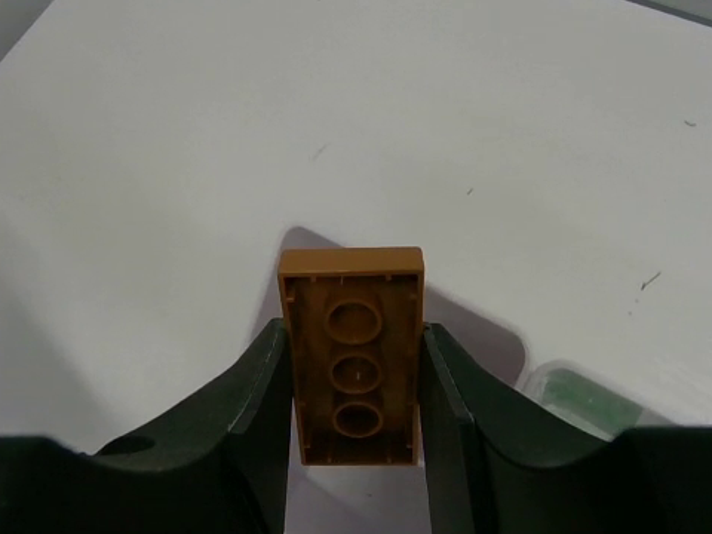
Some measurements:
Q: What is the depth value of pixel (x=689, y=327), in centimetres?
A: Depth: 27.2 cm.
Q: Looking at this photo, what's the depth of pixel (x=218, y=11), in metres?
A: Close to 0.451 m.
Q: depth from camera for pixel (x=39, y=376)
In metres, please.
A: About 0.382 m.
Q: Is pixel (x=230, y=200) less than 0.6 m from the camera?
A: Yes.
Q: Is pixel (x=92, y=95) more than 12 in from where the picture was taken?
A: Yes.
